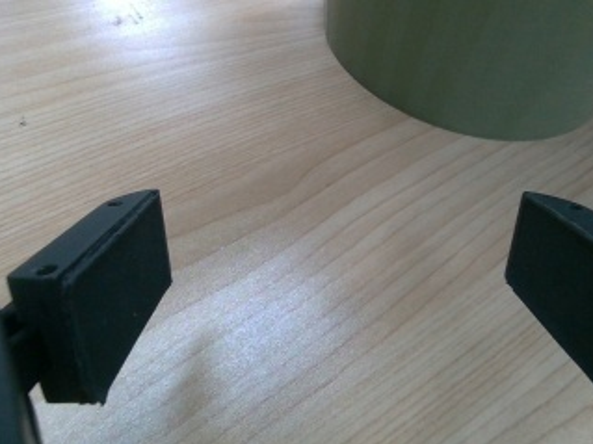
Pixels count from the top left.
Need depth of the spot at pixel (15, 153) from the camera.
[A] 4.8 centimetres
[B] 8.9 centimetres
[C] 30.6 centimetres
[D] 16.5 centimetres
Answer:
[D] 16.5 centimetres
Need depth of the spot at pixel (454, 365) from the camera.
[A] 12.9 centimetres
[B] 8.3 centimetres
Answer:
[A] 12.9 centimetres
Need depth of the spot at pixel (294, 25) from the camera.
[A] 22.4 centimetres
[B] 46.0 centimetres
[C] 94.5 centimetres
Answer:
[A] 22.4 centimetres
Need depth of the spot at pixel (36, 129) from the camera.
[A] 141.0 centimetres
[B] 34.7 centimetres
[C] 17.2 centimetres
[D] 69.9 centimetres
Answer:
[C] 17.2 centimetres
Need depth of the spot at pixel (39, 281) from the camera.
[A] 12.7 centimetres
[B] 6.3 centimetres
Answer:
[B] 6.3 centimetres
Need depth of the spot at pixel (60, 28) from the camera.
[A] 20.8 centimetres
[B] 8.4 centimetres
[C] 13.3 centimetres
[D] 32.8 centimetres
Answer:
[A] 20.8 centimetres
